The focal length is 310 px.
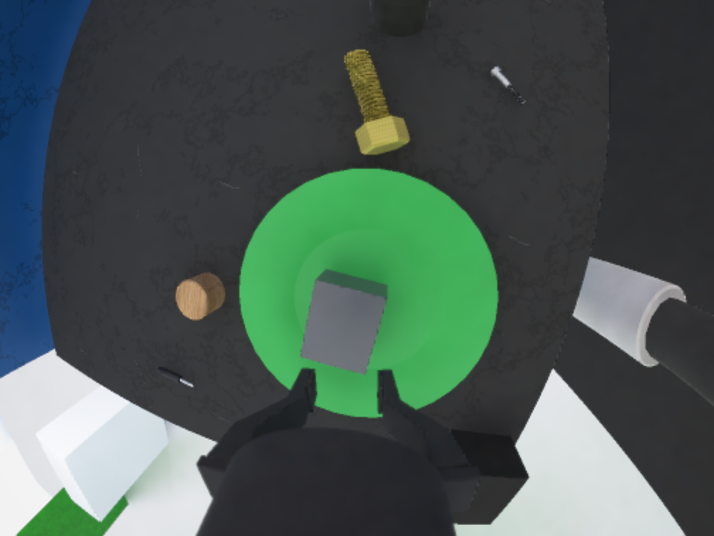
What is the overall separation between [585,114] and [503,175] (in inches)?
4.19

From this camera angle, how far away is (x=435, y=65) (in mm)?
204

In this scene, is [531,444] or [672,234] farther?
[531,444]

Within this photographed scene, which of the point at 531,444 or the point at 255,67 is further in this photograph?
the point at 531,444

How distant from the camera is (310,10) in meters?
0.202

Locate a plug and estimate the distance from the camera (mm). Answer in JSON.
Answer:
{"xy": [173, 376], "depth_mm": 277}

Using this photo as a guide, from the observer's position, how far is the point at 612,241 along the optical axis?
0.521m

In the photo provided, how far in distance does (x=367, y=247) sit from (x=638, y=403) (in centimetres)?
55.9

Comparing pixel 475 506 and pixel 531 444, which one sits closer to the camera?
pixel 475 506

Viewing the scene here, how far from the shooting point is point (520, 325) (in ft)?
0.775

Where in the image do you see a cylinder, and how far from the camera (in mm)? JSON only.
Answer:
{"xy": [200, 295], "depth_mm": 227}

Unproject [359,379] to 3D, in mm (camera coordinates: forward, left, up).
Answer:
(252, -2, -94)

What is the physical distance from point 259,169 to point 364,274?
12.0cm

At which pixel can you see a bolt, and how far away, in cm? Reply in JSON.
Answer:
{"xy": [373, 108], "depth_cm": 19.4}

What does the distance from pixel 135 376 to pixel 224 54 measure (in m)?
0.366

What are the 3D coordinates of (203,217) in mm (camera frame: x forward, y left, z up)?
(247, 135, 44)

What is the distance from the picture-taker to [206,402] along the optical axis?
287mm

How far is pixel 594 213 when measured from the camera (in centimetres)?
21.0

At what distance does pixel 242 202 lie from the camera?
0.241m

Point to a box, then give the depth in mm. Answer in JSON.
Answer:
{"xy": [495, 472], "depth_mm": 205}

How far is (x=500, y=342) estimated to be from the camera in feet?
0.790

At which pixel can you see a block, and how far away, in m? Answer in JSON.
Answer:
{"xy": [343, 321], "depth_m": 0.208}

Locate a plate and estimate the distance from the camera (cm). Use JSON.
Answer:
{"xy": [381, 248], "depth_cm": 23.3}
